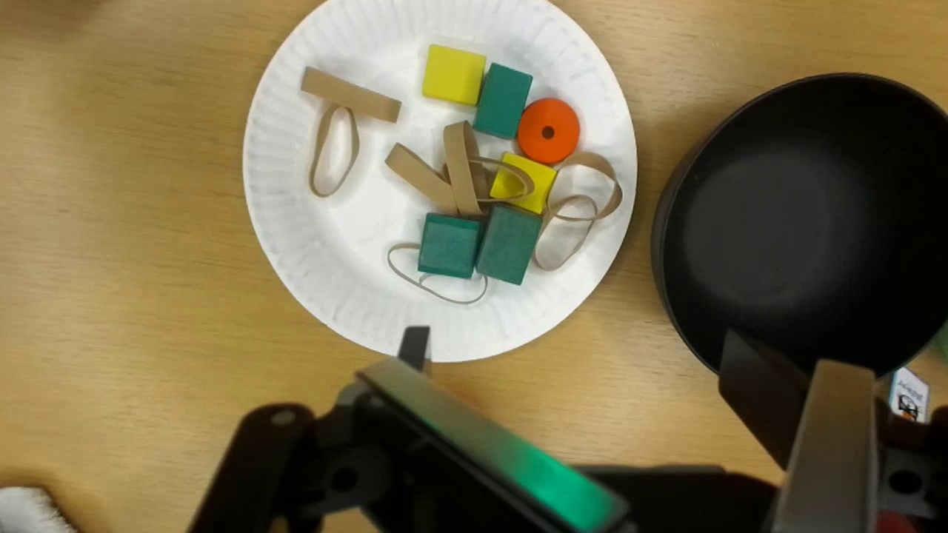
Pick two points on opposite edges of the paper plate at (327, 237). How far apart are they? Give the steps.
Actual size ≈ 22.9 cm
Edge pixels: (244, 180), (635, 180)
Apparent size = 635 − 244 = 391 px
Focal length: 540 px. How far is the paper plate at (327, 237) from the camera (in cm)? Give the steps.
Depth = focal length × actual size / apparent size = 540 × 22.9 / 391 = 31.6 cm
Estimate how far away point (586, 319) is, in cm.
35.3
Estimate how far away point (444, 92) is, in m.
0.31
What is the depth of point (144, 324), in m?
0.35
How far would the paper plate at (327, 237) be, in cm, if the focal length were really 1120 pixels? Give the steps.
Depth = focal length × actual size / apparent size = 1120 × 22.9 / 391 = 65.6 cm
